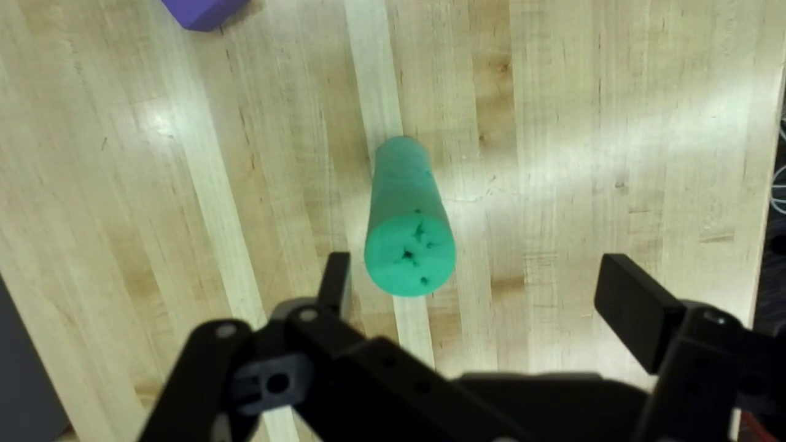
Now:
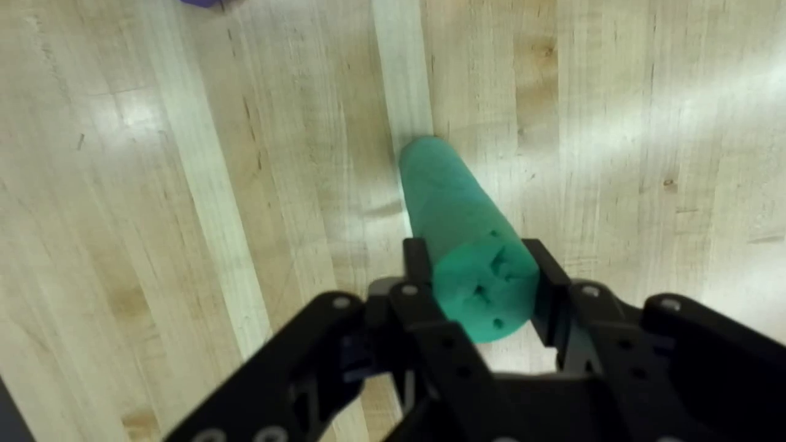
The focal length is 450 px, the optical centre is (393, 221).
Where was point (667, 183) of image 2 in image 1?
[618, 185]
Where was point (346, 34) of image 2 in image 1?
[326, 53]
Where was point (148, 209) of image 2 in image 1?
[159, 201]
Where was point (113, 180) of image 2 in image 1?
[130, 177]
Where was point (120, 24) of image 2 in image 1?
[137, 46]
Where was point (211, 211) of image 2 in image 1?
[212, 204]
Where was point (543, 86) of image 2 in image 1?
[500, 98]
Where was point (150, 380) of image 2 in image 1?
[159, 353]
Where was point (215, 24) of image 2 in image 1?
[216, 46]
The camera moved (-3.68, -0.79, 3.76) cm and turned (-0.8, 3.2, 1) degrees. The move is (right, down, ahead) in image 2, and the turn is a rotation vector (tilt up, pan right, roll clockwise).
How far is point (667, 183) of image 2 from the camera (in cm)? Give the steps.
Same point in image 1: (618, 185)
Lens distortion: small
With the camera's turn undone = (618, 185) rotated by (0.8, -3.2, -1) degrees = (587, 176)
Shift in x = 587 − 667 = -80 px
Pixels from centre = 587 − 393 = 194 px
Depth = (focal length × move right − pixels from centre × move ahead) ÷ shift = (450 × (-3.68) − 194 × 3.76) ÷ (-80) = (-1656 − 729.44) ÷ (-80) = -2385.44 ÷ (-80) = 29.8 cm
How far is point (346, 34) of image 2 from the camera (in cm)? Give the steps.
Same point in image 1: (326, 53)
Lens distortion: small
With the camera's turn undone = (326, 53) rotated by (0.8, -3.2, -1) degrees = (297, 45)
Shift in x = 297 − 346 = -49 px
Pixels from centre = 297 − 393 = -96 px
Depth = (focal length × move right − pixels from centre × move ahead) ÷ shift = (450 × (-3.68) − (-96) × 3.76) ÷ (-49) = (-1656 − (-360.96)) ÷ (-49) = -1295.04 ÷ (-49) = 26.4 cm
